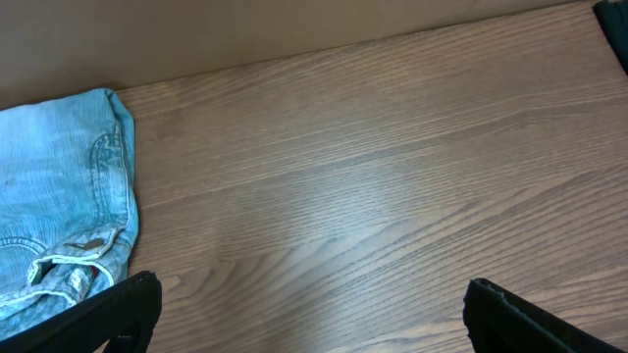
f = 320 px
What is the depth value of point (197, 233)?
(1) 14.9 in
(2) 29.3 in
(1)
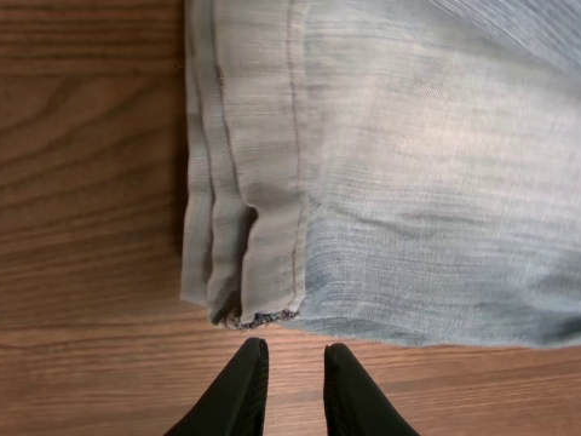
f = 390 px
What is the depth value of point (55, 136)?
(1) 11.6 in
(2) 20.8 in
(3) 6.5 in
(3)
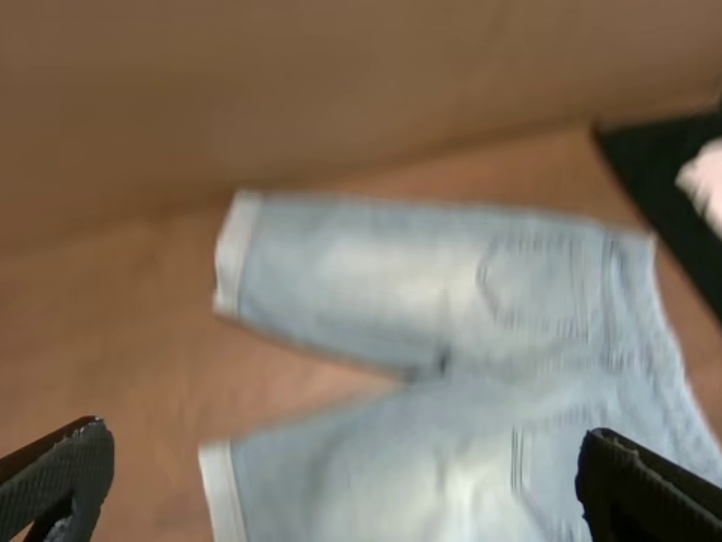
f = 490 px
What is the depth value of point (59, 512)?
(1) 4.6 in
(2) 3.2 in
(2)
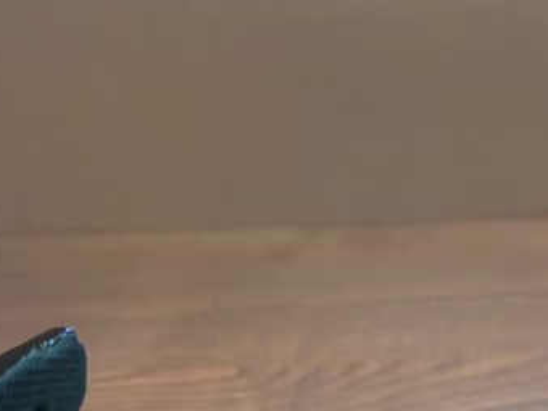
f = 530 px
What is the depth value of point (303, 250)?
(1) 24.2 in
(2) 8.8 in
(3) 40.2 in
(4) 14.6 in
(1)
